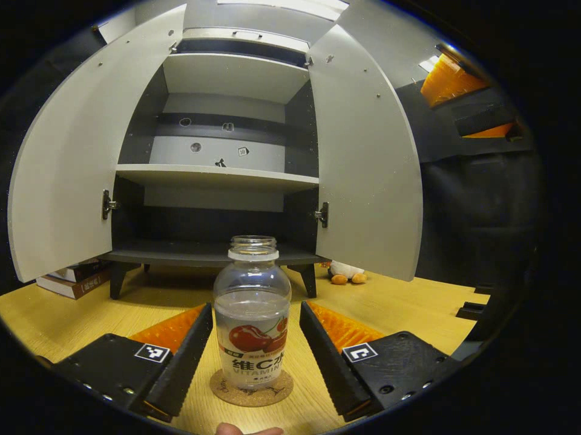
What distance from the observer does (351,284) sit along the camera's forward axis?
585mm

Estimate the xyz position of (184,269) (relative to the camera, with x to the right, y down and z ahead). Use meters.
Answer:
(-0.346, 0.201, 0.553)

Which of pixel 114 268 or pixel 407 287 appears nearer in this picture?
pixel 114 268

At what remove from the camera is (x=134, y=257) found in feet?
0.85

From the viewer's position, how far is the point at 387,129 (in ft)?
0.83

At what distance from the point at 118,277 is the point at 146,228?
271mm

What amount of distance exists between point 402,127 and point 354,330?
0.29m

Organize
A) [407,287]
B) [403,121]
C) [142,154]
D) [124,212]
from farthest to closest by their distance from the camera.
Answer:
[407,287], [142,154], [124,212], [403,121]

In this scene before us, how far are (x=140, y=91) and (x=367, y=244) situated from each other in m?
0.58

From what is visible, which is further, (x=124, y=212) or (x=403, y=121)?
(x=124, y=212)

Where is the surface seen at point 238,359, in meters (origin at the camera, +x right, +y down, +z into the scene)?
(-0.034, 0.127, 0.109)

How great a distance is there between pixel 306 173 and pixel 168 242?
43.7 cm

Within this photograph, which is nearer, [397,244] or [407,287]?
[397,244]

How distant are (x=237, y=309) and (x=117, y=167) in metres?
0.36

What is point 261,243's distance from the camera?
0.13 meters

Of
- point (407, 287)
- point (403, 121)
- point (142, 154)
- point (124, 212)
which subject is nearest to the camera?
point (403, 121)

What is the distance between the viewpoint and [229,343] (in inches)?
4.34

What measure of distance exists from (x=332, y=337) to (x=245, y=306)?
6.2 cm

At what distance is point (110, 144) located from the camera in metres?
0.20

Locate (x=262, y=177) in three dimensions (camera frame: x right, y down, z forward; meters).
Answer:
(-0.054, -0.090, 0.371)

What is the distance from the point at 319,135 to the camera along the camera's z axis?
1.430 ft

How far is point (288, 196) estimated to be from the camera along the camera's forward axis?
0.61 meters

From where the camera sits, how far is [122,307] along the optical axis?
0.23m
